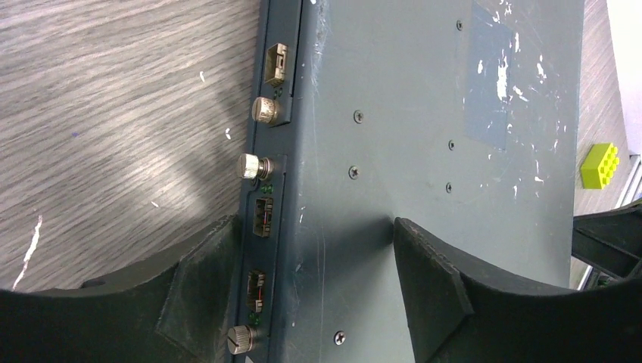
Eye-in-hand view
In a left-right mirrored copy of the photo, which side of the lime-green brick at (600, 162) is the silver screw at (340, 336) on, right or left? Right.
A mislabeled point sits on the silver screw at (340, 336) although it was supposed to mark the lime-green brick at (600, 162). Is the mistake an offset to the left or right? Left.
